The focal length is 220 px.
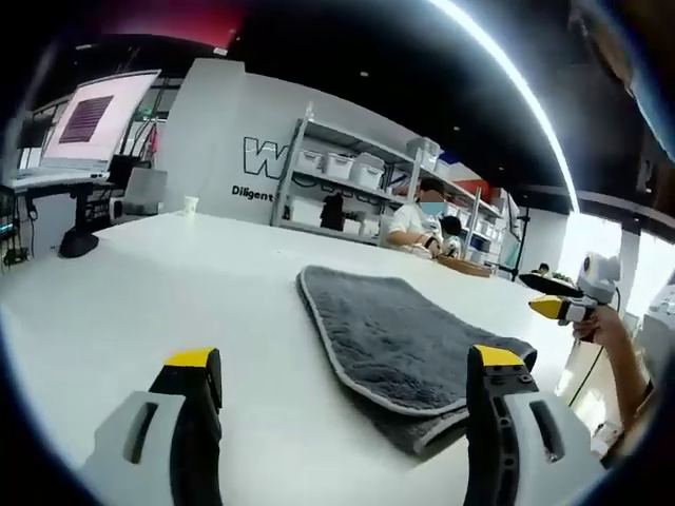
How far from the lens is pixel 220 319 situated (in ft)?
0.656

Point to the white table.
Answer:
[157,295]

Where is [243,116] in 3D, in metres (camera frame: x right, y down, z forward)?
(-1.241, -1.726, 2.239)

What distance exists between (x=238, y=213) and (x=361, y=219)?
5.278 ft

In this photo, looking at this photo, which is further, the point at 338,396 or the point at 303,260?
the point at 303,260

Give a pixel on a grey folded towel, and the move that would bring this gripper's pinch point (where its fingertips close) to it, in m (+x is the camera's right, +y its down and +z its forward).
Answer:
[389, 338], offset (0.054, 0.042, 0.099)

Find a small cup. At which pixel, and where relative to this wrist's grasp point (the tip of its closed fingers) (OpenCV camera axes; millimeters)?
(190, 203), offset (-620, -253, 629)

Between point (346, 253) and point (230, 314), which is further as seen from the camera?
point (346, 253)

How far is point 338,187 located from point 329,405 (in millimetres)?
2955

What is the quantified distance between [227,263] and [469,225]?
3.644 m

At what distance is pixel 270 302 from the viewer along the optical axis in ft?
0.912

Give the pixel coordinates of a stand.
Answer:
(79, 241)

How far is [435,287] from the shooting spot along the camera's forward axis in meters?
0.613

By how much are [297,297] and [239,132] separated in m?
2.789

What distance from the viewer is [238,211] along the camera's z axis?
2.559 meters

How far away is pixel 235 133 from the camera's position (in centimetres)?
226.3

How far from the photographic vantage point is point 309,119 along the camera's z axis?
6.598ft

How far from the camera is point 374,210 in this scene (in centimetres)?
328.8

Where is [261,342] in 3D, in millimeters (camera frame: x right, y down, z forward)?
(-75, 83, 188)

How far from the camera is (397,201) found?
8.800 ft

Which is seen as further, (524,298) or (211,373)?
(524,298)
